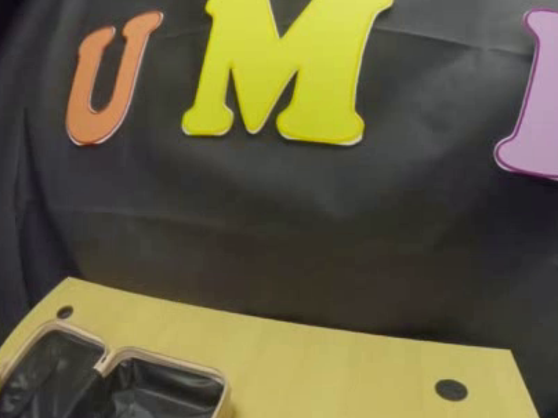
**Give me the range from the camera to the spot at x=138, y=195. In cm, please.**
83.4 cm

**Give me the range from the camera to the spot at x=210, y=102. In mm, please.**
797 mm

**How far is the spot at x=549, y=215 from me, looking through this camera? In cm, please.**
67.8 cm

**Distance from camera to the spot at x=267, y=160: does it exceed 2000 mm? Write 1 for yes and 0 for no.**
0

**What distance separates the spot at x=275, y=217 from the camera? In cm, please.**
79.6 cm

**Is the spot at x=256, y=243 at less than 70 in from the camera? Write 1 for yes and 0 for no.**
1

